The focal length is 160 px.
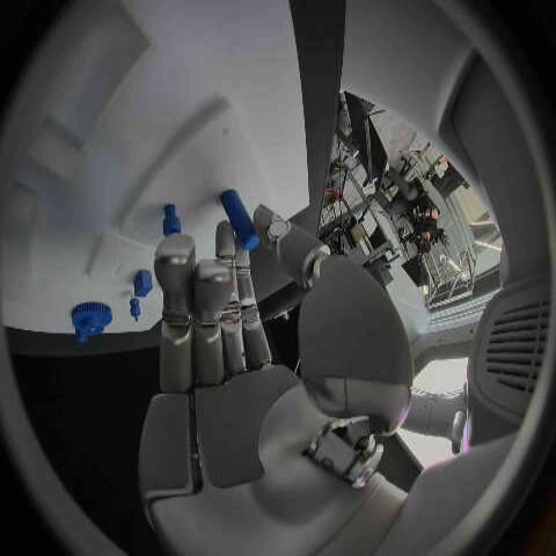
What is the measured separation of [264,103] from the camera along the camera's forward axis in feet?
0.257

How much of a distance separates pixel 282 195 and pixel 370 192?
2474mm

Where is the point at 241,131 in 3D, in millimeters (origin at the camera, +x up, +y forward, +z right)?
(78, 85, -22)

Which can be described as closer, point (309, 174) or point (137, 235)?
point (137, 235)

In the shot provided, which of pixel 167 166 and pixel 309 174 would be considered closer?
pixel 167 166

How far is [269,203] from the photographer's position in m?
0.168

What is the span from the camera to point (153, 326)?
0.924 ft

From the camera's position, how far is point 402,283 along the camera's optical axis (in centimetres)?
235.0

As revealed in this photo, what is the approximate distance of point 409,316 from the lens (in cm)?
232.1

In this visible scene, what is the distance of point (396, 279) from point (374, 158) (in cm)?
230.3

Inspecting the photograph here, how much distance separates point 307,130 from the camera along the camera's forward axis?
11.5 centimetres

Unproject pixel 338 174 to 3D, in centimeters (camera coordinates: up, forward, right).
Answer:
(75.3, 123.2, 59.0)

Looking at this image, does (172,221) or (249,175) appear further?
(249,175)

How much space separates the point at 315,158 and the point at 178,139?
137 millimetres

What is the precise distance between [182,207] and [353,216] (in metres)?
1.339

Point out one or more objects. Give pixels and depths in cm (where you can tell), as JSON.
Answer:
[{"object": "blue peg", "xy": [240, 219], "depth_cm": 11.1}, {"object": "gear", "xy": [87, 319]}, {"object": "board", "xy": [139, 94]}]

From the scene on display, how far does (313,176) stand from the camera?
0.570 ft

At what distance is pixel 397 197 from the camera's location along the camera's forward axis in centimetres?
170.4
